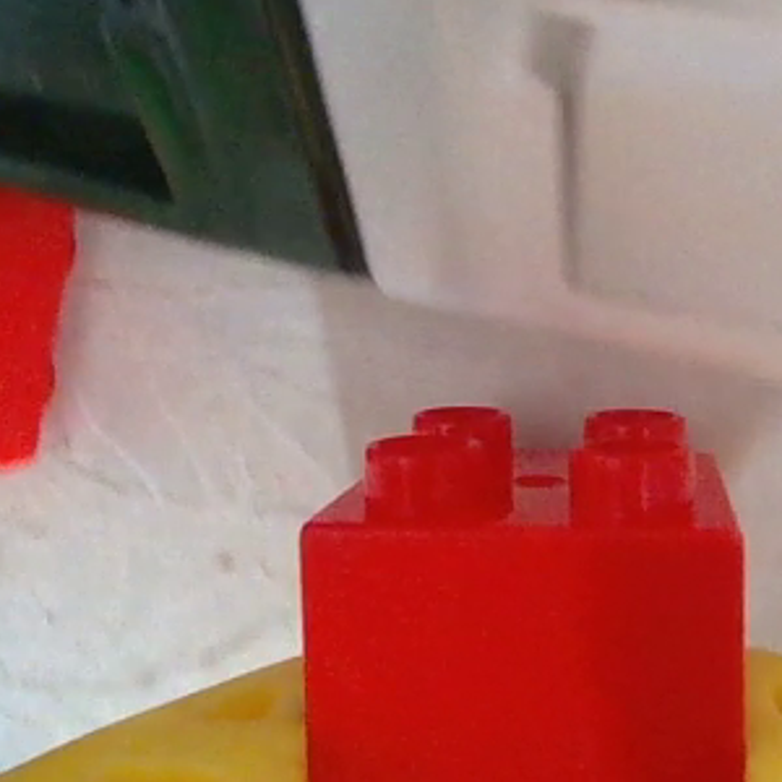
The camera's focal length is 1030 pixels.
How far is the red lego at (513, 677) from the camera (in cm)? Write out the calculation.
Real size ≈ 2.9 cm
Edges: (306, 677), (741, 677)
Size in the image = 741 − 306 = 435 px
Depth = focal length × real size / size in the image = 1030 × 2.9 / 435 = 6.9 cm
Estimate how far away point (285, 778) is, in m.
0.07
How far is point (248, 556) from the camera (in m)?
0.12
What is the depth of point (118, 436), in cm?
12.1
